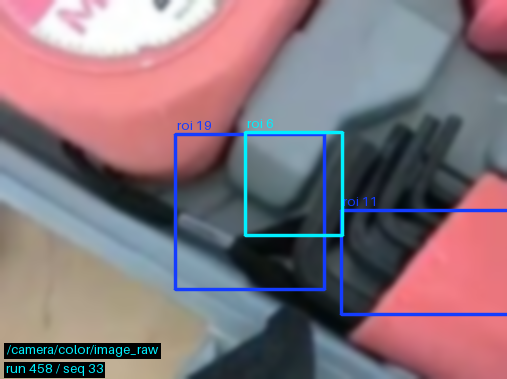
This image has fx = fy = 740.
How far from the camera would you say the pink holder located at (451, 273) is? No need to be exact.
10 centimetres
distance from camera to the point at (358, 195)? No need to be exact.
11 centimetres
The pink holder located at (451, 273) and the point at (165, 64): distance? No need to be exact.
5 centimetres
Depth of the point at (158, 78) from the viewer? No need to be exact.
11 centimetres
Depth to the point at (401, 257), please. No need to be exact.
11 centimetres
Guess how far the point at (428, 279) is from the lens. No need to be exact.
10 centimetres
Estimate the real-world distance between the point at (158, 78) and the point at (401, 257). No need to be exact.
4 centimetres
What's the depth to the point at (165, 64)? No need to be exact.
11 centimetres
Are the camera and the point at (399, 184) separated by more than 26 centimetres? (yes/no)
no
